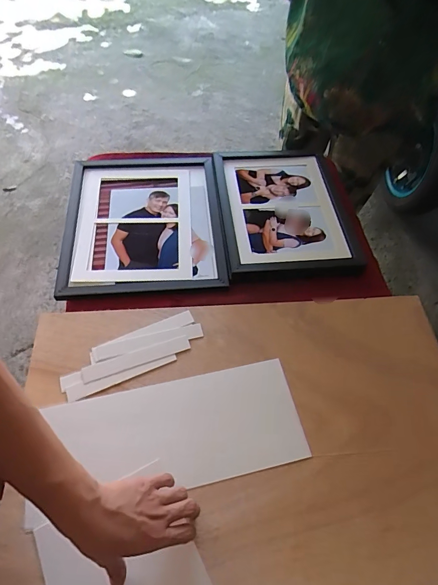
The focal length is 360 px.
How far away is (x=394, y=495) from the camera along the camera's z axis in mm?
502

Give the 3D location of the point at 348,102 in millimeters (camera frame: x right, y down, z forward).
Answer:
(306, -451, 853)

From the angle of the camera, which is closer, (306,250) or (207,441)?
(207,441)

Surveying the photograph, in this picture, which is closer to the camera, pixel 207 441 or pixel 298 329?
pixel 207 441

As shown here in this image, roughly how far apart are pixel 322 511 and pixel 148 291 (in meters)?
0.431

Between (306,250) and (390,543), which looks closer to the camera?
(390,543)

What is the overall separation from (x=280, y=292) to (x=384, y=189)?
1.387 m

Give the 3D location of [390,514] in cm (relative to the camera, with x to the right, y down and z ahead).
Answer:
(23.4, 30.2, 49.1)

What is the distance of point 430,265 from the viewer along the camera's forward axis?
1.650 m

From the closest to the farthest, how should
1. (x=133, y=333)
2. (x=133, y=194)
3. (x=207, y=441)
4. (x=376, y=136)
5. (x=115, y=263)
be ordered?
(x=207, y=441) < (x=133, y=333) < (x=115, y=263) < (x=133, y=194) < (x=376, y=136)

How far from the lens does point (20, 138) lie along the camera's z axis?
206.7cm

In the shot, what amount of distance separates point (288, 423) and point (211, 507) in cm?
15.7

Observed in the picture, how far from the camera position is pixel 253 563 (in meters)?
0.455

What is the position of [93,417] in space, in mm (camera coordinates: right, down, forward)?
(-186, 186, 534)

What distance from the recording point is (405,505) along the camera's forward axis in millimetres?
496

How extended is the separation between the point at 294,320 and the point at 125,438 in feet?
1.090

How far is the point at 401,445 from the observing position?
0.534 meters

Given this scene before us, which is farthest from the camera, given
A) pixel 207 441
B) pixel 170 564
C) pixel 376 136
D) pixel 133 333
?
pixel 376 136

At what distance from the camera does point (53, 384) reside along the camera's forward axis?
1.861 ft

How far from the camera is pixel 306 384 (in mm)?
579

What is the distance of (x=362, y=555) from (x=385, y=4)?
94.3 cm

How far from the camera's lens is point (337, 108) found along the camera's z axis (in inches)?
34.68

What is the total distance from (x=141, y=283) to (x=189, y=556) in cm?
41.5
